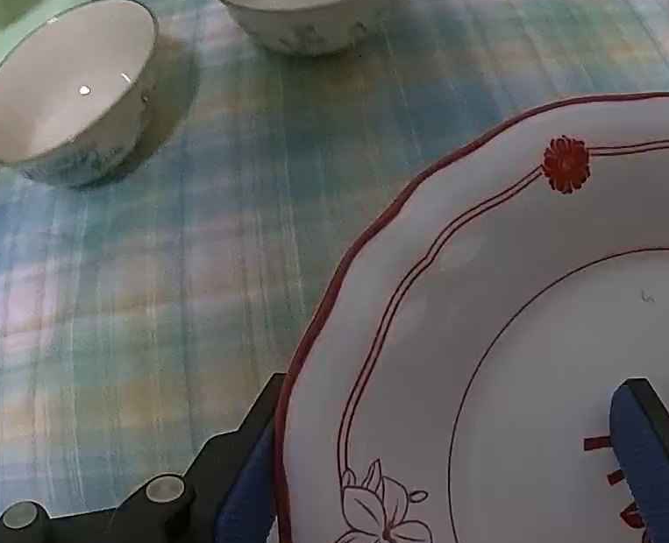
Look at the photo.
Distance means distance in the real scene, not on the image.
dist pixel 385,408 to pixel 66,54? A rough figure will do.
31 centimetres
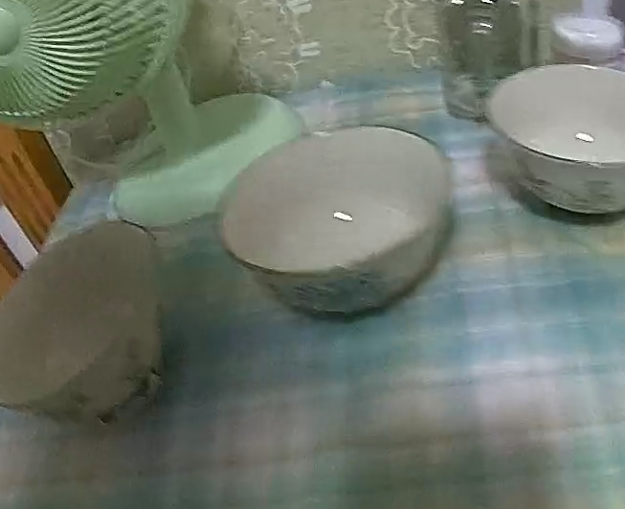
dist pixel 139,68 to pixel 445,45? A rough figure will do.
22 centimetres
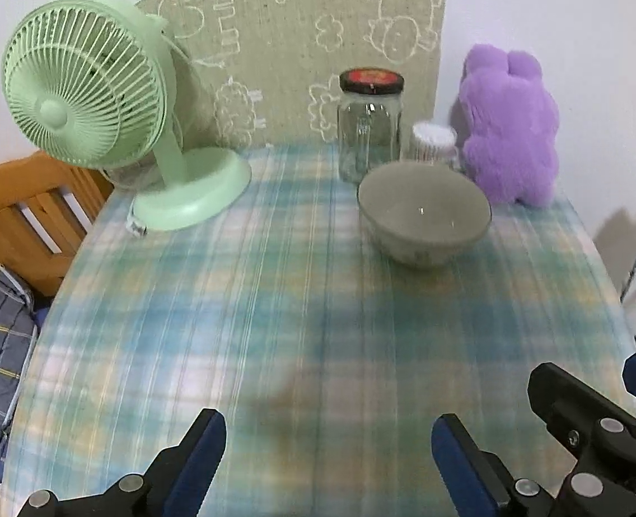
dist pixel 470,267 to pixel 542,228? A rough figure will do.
14 centimetres
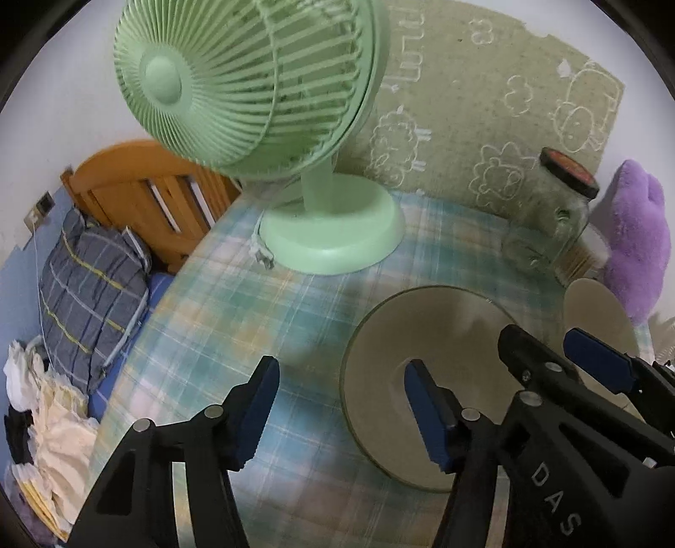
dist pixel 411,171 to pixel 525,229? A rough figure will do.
17 centimetres
